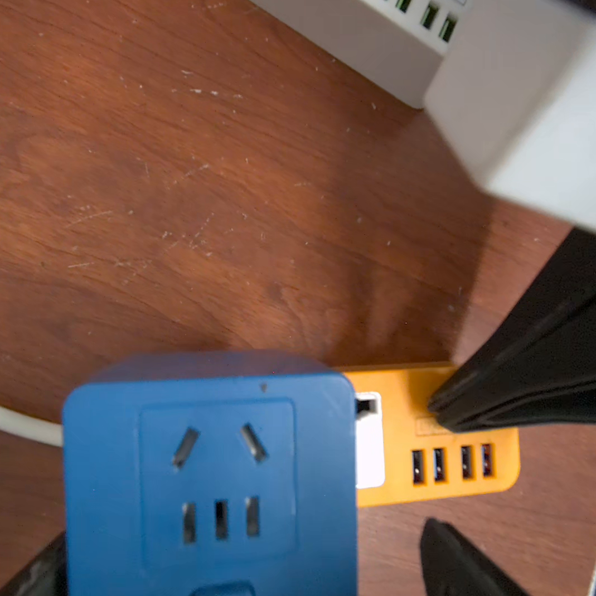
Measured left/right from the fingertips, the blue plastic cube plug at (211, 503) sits 1.1 centimetres left.
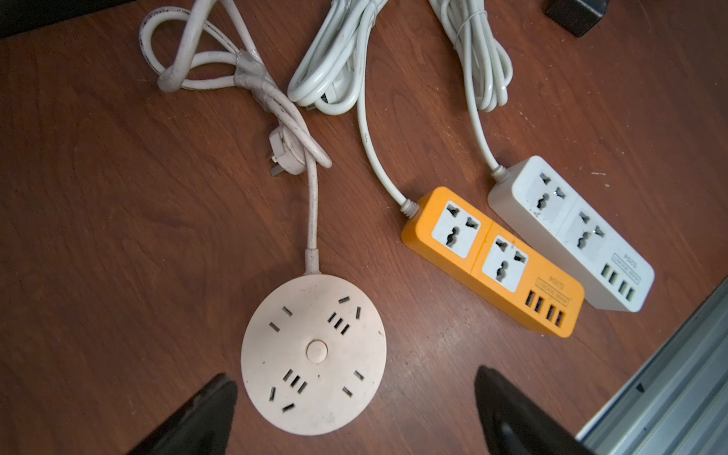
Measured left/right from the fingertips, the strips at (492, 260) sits 10.8 centimetres right.
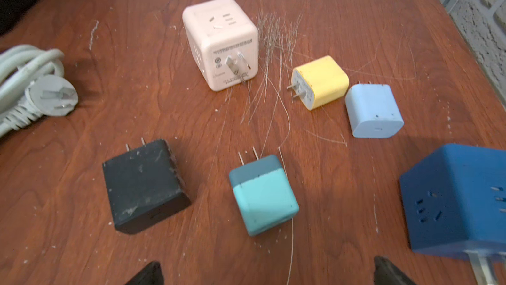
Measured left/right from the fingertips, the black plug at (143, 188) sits 8.9 centimetres left.
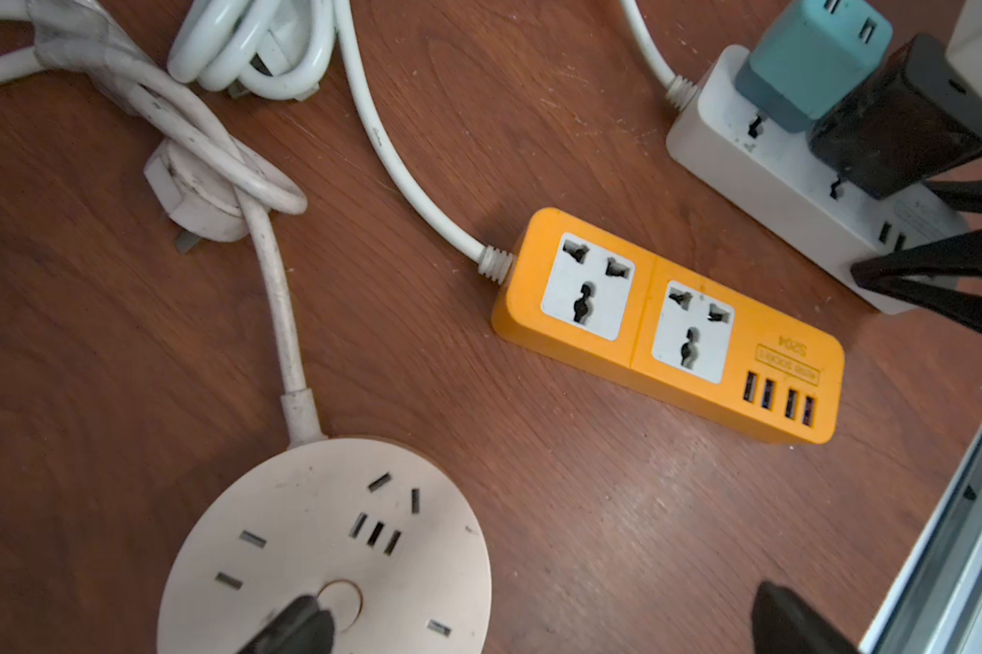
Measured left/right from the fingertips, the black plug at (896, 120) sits 14.5 centimetres right.
